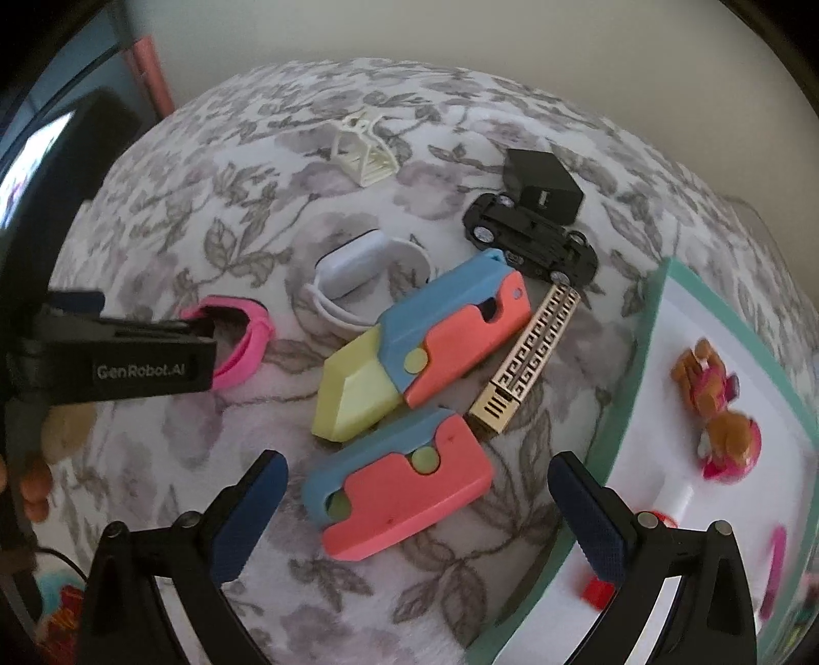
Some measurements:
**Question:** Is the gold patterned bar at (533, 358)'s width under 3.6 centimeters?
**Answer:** yep

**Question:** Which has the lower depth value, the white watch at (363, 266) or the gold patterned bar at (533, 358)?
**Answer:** The gold patterned bar, it seems.

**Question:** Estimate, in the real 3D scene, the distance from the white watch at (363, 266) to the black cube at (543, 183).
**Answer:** It comes to 11.7 centimeters.

